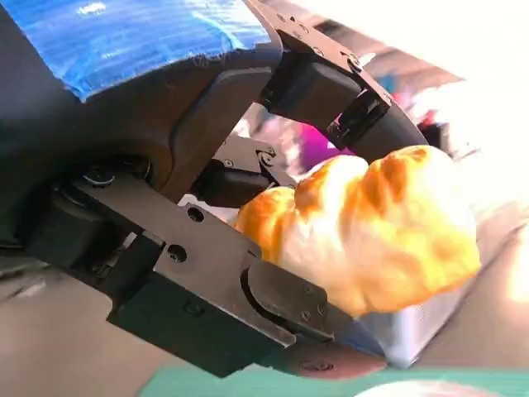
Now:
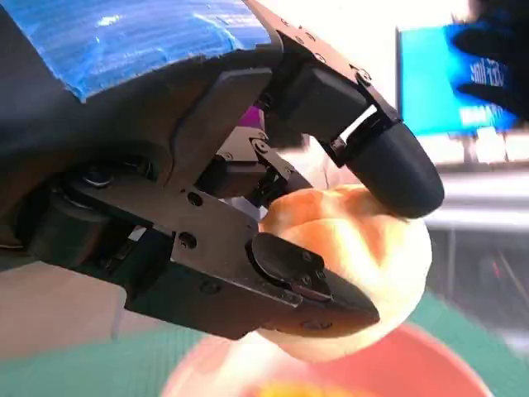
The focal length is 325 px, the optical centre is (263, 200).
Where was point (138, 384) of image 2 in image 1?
out of view
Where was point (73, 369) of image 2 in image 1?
[220, 385]
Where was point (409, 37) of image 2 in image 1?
out of view
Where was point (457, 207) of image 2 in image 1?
out of view
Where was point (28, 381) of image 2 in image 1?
[189, 385]
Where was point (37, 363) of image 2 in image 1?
[195, 371]
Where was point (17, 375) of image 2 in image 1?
[182, 377]
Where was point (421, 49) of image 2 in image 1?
out of view
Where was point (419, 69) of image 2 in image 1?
out of view
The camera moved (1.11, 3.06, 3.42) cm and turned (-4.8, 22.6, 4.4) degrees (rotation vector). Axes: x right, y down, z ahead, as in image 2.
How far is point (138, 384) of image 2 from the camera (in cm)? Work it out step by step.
In image 1: out of view, so can't triangulate
Depth ≈ 33.6 cm
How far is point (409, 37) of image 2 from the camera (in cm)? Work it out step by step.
In image 1: out of view, so can't triangulate
Depth ≈ 88.0 cm
